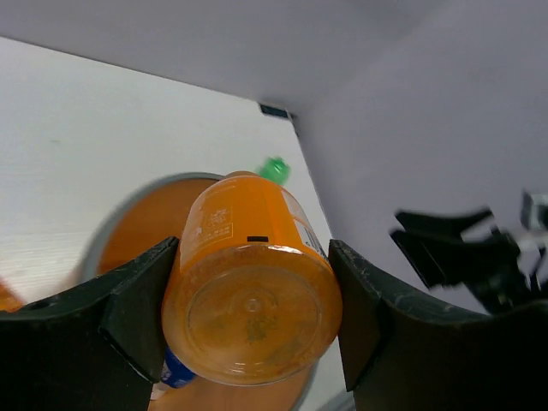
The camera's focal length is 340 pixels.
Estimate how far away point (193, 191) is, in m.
0.33
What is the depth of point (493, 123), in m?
0.66
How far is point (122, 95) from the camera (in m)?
0.59
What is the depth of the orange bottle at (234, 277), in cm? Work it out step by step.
True size: about 5.7 cm
Edge pixels: (176, 261), (341, 307)
Size in pixels = sqrt((341 - 176)^2 + (307 - 261)^2) = 171 px
Depth = focal length * true size / size in pixels = 340 * 5.7 / 171 = 11.3 cm
